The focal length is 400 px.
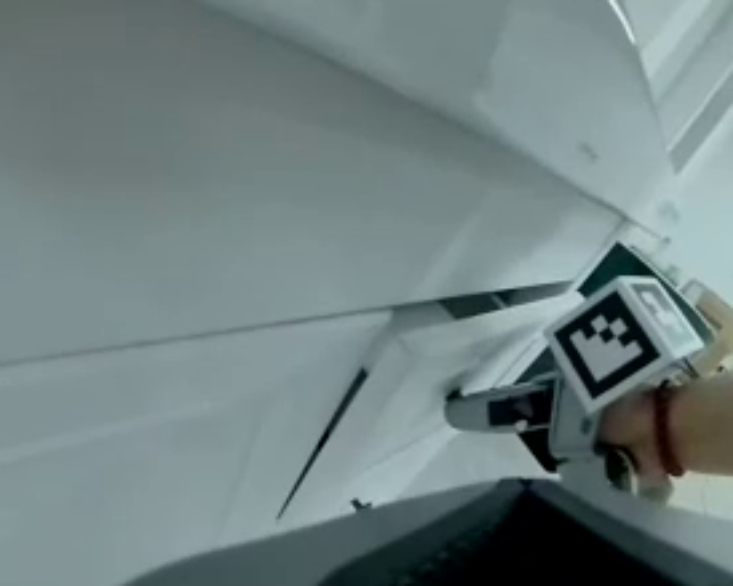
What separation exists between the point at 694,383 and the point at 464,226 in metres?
0.18

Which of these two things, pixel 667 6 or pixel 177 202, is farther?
pixel 667 6

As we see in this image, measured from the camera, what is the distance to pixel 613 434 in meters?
0.21

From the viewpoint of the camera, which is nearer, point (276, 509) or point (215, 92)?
point (215, 92)

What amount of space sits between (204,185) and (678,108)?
2.40 m

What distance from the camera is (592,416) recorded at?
0.21 metres

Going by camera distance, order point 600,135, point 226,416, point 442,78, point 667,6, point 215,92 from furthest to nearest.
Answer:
point 667,6, point 226,416, point 600,135, point 215,92, point 442,78

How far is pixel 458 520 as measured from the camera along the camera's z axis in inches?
3.26

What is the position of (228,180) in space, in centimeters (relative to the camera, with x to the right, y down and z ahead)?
(-3.5, -2.7, 10.3)

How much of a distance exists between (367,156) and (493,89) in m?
0.06

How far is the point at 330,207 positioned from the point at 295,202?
0.042 feet

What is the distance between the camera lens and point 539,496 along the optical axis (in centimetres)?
8.8

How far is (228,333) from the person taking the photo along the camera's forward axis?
147 mm

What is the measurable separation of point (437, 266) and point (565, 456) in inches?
6.07

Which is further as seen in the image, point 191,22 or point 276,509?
point 276,509

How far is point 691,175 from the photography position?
8.070 feet

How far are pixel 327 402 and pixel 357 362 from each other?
0.03 metres

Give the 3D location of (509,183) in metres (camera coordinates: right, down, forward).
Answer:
(0.066, -0.053, 0.180)

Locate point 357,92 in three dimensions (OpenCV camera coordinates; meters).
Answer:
(-0.005, -0.052, 0.103)

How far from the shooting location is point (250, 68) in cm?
8.5

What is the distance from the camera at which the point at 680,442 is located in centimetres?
18.8

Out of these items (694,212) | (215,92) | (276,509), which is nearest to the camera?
(215,92)

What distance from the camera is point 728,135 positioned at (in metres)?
2.45
